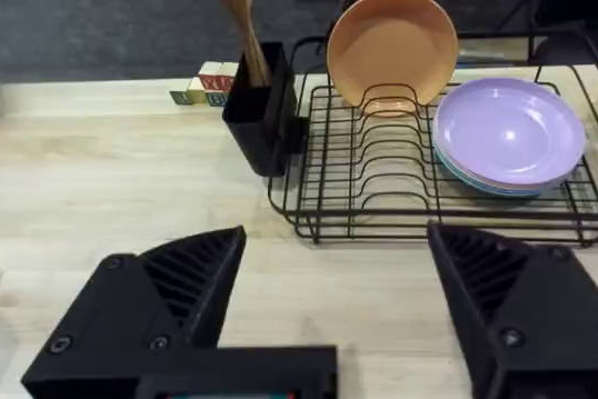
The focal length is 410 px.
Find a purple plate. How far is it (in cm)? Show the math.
Location: (511, 133)
Edges: (431, 136), (585, 136)
Apparent size = 585 − 431 = 154 px
Physical size ≈ 17.8 cm
Distance = focal length × physical size ÷ apparent size = 410 × 17.8 ÷ 154 = 47.4 cm
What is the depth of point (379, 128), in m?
0.599
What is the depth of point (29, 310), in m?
0.481
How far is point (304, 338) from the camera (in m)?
0.437
